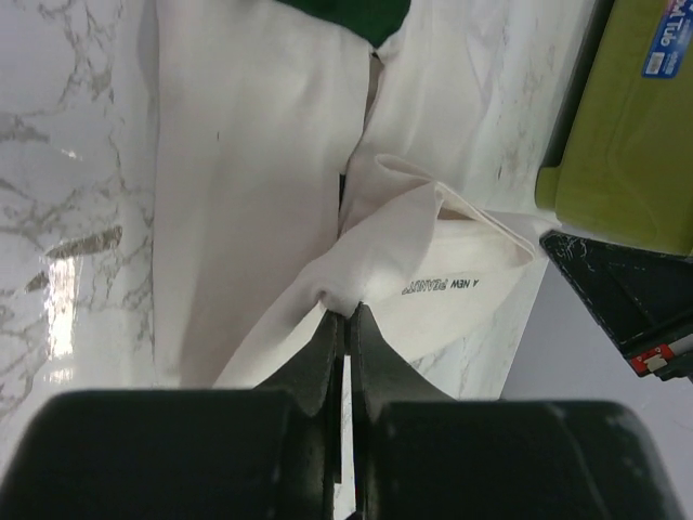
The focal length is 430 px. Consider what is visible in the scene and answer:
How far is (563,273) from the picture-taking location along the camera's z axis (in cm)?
26.9

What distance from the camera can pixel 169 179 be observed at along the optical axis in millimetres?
175

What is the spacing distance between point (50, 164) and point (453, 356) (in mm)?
431

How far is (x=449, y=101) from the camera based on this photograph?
290mm

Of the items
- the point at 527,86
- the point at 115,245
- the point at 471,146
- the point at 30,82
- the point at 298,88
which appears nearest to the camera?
the point at 30,82

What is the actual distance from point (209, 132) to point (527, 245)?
19.6cm

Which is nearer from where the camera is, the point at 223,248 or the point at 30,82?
the point at 30,82

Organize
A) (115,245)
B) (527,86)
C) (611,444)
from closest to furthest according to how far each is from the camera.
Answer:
(611,444) → (115,245) → (527,86)

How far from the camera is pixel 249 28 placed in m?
0.18

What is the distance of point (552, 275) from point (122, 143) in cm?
70.0

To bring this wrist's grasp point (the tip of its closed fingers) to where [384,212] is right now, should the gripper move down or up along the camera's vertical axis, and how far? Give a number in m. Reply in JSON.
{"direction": "up", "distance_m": 0.042}

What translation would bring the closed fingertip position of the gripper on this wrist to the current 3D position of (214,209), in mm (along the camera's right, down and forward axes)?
(-62, -42, 46)

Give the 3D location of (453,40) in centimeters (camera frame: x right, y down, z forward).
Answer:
(6.5, -14.3, 27.3)

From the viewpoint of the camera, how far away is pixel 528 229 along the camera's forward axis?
273mm

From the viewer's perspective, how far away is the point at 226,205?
19.9 cm

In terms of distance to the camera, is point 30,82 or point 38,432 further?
point 30,82

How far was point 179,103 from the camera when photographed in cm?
16.7

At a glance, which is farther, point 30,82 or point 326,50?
point 326,50

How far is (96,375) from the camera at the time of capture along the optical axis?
0.18 metres

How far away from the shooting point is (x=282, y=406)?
0.04 meters

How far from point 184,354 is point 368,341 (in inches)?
5.49

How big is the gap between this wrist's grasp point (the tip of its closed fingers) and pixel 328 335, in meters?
0.04

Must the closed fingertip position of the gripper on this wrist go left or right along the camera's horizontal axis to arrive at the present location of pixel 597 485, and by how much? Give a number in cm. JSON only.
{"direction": "right", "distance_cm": 1.9}

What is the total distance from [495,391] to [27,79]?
699 mm

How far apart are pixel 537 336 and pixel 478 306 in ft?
1.71

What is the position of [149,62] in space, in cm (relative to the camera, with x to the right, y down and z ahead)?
(-7.5, -7.3, 15.4)

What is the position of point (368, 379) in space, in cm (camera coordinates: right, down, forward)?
(0.3, 2.3, 8.3)
